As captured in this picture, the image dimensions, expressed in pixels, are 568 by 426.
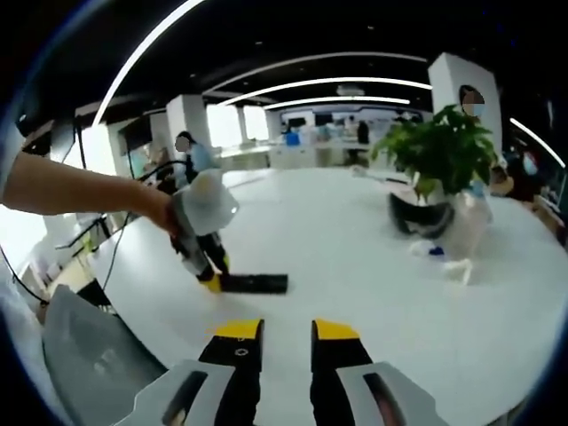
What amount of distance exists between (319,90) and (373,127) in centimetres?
243.8

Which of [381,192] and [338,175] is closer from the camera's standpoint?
[381,192]

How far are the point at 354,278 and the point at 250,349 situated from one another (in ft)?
0.85

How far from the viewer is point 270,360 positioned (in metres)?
0.19

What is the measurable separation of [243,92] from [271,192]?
4.72 meters

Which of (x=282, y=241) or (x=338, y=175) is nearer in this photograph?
(x=282, y=241)

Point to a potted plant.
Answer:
(444, 151)

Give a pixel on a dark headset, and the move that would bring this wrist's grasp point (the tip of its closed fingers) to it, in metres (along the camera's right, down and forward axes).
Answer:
(424, 218), offset (0.313, -0.079, 0.223)

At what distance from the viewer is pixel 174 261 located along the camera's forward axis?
399 millimetres

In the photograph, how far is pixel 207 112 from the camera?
11.961ft

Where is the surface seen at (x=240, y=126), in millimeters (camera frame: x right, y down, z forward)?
(-1277, -2877, 4607)

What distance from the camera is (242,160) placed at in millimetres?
3212

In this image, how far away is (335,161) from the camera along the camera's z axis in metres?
3.32

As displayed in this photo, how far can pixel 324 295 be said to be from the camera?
10.78 inches

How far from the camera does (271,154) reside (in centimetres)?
272.5

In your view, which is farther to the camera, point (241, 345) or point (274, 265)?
point (274, 265)

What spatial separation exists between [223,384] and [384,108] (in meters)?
5.18

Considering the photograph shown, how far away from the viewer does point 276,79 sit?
3.32 meters

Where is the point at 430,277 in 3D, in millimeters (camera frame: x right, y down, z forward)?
(260, 87, 254)
